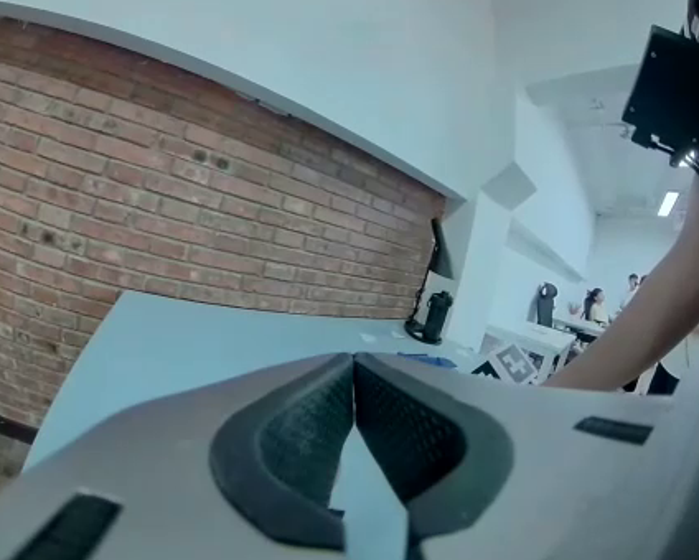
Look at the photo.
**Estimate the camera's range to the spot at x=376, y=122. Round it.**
It's about 74 cm away.

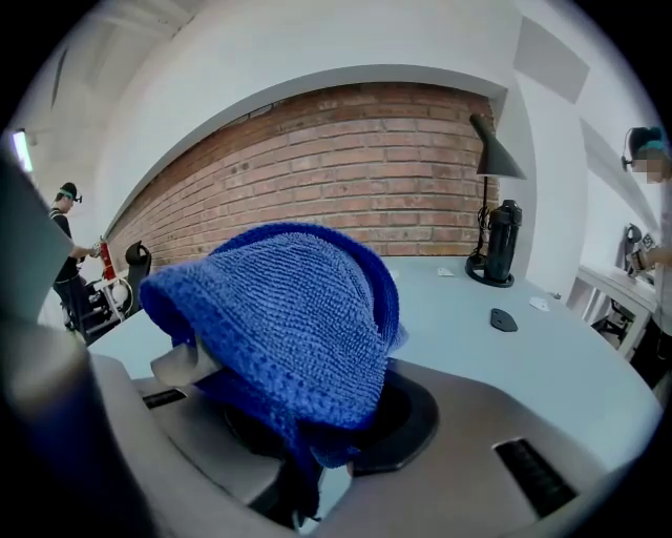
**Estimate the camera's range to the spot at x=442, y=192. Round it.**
It's about 48 cm away.

